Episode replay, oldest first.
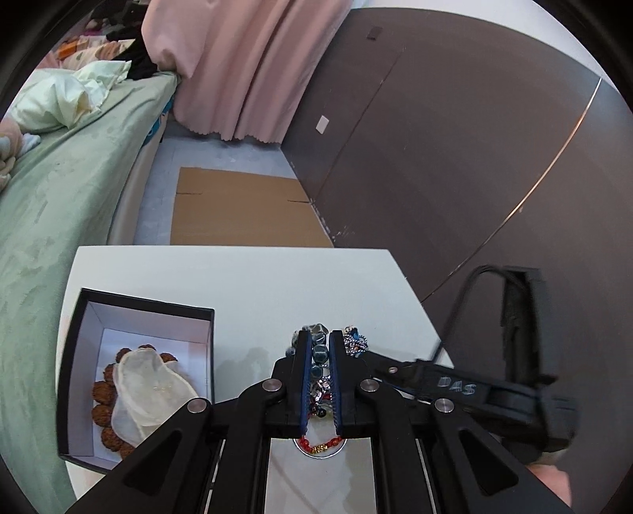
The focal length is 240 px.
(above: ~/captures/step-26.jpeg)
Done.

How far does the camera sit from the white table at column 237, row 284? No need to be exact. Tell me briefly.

Somewhere near 23 centimeters.

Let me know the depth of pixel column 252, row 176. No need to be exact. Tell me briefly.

I'd say 117 centimeters.

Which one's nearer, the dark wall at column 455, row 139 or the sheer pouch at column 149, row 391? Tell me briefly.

I'd say the sheer pouch.

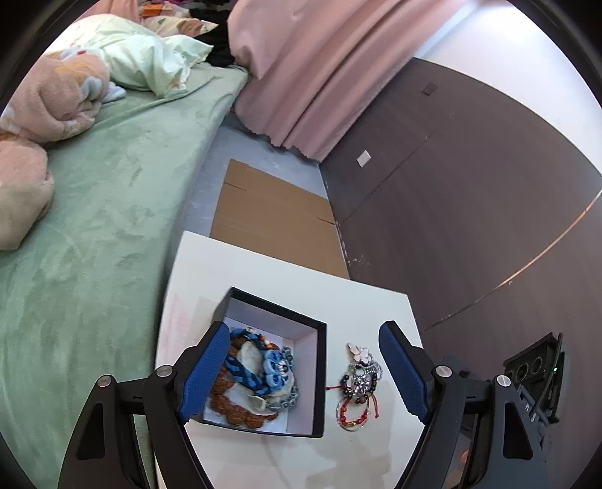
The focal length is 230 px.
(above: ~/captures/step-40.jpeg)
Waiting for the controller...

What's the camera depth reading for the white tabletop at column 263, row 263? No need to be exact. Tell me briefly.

Its depth is about 30 centimeters.

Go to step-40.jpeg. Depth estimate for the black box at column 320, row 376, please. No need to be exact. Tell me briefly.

I'd say 19 centimeters.

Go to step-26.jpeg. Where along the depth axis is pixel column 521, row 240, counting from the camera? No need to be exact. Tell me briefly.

Roughly 43 centimeters.

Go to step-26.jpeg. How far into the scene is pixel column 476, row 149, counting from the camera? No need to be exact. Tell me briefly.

Estimated at 50 centimeters.

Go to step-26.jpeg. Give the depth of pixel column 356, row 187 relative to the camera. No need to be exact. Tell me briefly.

Pixel column 356, row 187 sits about 93 centimeters away.

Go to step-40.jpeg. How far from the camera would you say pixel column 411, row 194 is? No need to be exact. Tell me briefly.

Its depth is about 91 centimeters.

